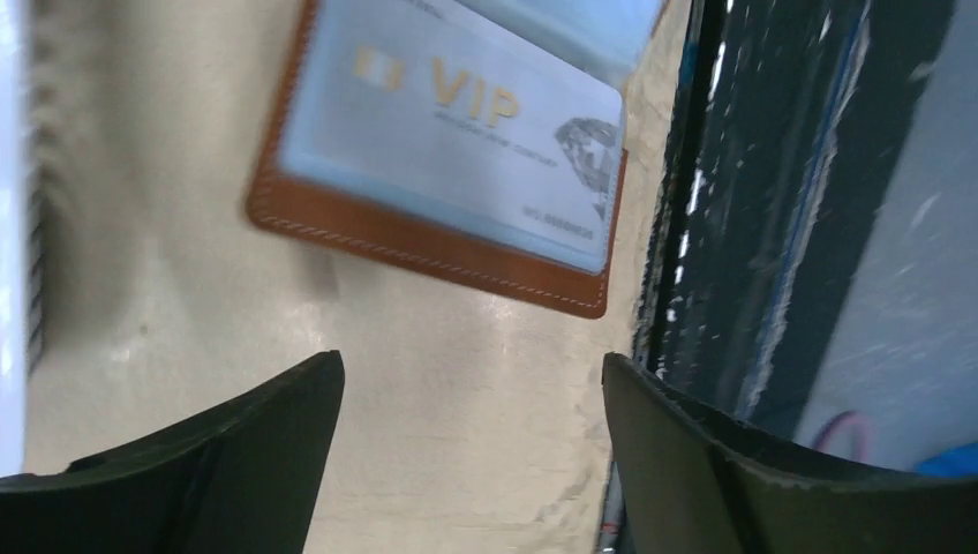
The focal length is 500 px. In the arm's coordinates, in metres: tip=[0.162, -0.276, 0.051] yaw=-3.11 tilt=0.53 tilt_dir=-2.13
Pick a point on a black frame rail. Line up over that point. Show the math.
Black frame rail: at (738, 230)
Where the gripper would land: (439, 302)
Gap right in the picture ≈ 0.134 m
Gap up in the picture ≈ 0.017 m
Picture right, in the arm's axes = (cos(yaw), sin(yaw)) = (cos(-3.11), sin(-3.11)) = (-1.000, -0.032)
Picture up, in the arm's axes = (-sin(yaw), cos(yaw)) = (0.032, -1.000)
Move = gap right × picture right + gap up × picture up = 0.134 × (-1.000, -0.032) + 0.017 × (0.032, -1.000) = (-0.133, -0.021) m
Target = tip + move = (0.162, -0.276) + (-0.133, -0.021) = (0.029, -0.297) m
Length of the move = √((-0.133)² + (-0.021)²) = 0.135 m
Lined up before the move (within 0.02 m)? 0.135 ≥ 0.02, so no
